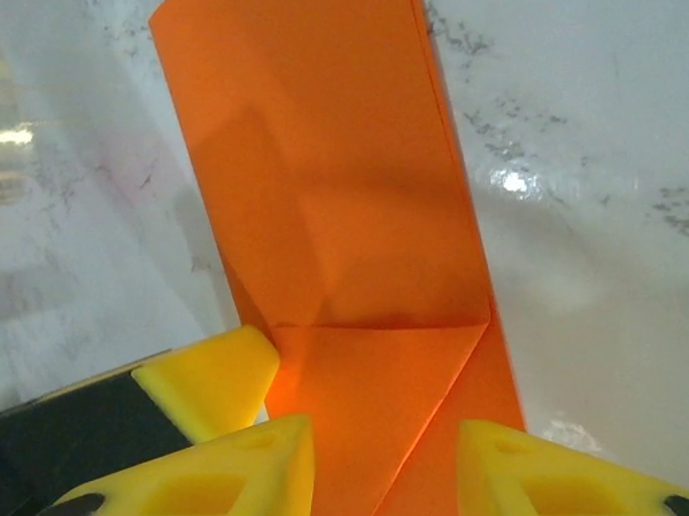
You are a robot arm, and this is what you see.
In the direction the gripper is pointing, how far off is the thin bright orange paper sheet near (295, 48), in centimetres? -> approx. 6.0 centimeters
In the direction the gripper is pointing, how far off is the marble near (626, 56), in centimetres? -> approx. 1.0 centimeters
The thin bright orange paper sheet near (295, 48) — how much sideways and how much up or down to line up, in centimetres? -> 2.2 centimeters left, 6.1 centimeters up
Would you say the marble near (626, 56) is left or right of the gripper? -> right
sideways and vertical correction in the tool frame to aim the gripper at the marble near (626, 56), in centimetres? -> 3.4 centimeters right, 6.4 centimeters up
